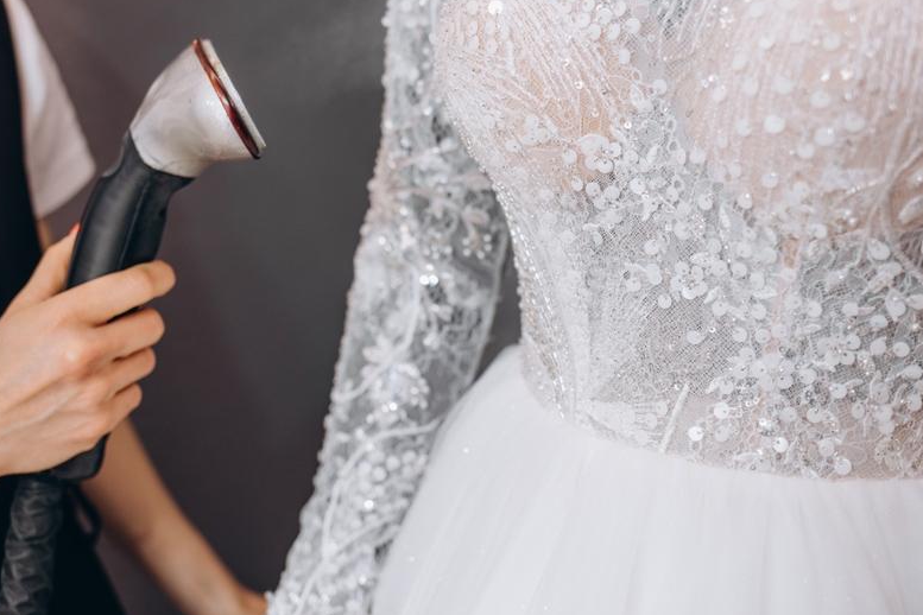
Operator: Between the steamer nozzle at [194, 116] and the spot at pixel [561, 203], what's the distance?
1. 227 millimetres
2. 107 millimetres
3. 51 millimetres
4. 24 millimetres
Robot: 1
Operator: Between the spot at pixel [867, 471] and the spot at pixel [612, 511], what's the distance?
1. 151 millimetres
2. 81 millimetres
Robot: 1
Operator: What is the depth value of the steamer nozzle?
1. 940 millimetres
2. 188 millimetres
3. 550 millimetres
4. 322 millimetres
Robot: 1
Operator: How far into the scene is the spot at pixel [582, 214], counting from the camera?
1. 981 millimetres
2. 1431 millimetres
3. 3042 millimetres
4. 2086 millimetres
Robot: 1
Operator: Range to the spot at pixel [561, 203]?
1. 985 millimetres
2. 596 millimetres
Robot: 1
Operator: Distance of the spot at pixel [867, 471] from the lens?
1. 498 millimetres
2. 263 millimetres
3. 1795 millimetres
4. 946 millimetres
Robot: 4
